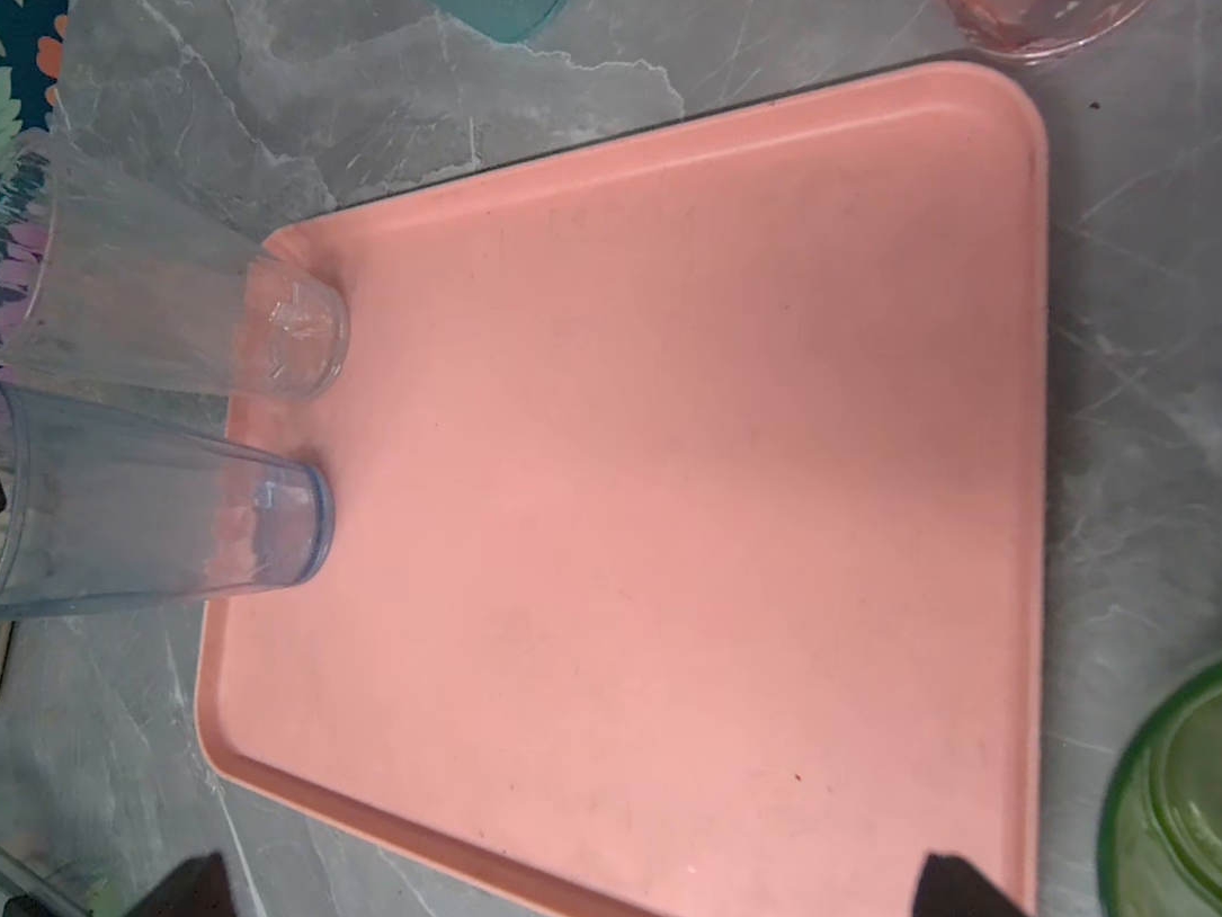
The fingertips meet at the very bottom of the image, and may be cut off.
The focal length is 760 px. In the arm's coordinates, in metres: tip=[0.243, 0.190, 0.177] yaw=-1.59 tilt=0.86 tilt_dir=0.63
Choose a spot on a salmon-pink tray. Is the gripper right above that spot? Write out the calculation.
Salmon-pink tray: at (648, 670)
Spot straight below the gripper: (871, 742)
Gap right in the picture ~ -0.074 m
Gap up in the picture ~ 0.017 m
Picture right, in the arm's axes = (cos(yaw), sin(yaw)) = (cos(-1.59), sin(-1.59)) = (-0.019, -1.000)
Picture up, in the arm's axes = (-sin(yaw), cos(yaw)) = (1.000, -0.019)
Move = gap right * picture right + gap up * picture up = -0.074 * (-0.019, -1.000) + 0.017 * (1.000, -0.019) = (0.018, 0.074) m
Goal = tip + move = (0.243, 0.190) + (0.018, 0.074) = (0.261, 0.264) m
Length of the move = sqrt(0.018**2 + 0.074**2) = 0.076 m
Lined up (within 0.02 m)? 0.076 >= 0.02, so no
